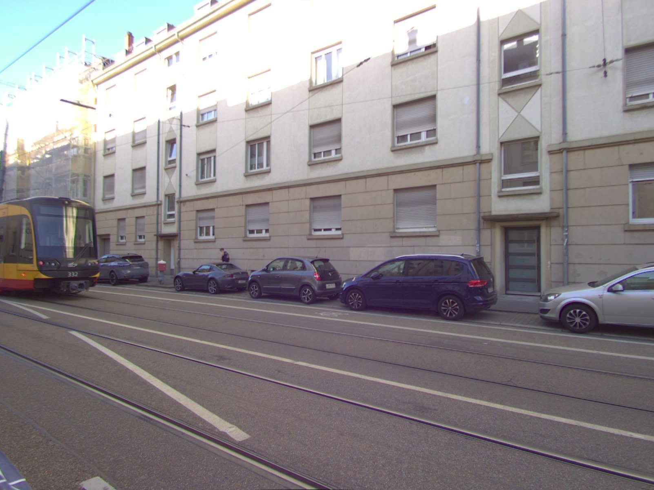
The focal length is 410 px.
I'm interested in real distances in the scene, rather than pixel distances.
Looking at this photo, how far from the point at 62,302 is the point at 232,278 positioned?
5.88m

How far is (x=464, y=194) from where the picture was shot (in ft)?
46.7

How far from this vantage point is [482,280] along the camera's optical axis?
1017 cm

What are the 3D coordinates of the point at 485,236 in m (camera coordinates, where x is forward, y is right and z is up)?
(13.84, 5.25, 0.27)

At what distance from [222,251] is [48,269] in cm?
910

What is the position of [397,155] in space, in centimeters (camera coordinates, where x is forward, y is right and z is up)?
(1575, 269, 334)

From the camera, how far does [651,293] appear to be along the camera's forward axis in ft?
27.1

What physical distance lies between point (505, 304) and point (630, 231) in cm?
377

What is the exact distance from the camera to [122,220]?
27956mm

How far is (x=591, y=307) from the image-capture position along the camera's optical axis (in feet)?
29.2

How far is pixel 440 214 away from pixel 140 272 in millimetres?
15575

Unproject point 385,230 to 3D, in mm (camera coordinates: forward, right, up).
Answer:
(15956, 2266, 544)

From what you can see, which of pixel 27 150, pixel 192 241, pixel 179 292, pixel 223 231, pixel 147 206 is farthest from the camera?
pixel 27 150

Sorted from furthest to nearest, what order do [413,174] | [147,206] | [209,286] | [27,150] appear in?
[27,150], [147,206], [209,286], [413,174]

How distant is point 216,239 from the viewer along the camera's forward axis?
21.8 m

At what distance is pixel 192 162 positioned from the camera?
23.3 m

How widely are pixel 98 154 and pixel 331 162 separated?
2193cm

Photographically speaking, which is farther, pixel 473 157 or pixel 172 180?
pixel 172 180

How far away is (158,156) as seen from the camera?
2533 centimetres

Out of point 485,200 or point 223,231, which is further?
point 223,231

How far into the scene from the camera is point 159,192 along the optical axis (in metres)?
25.3

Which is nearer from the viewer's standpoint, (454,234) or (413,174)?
(454,234)

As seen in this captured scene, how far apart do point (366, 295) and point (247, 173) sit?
1156 cm
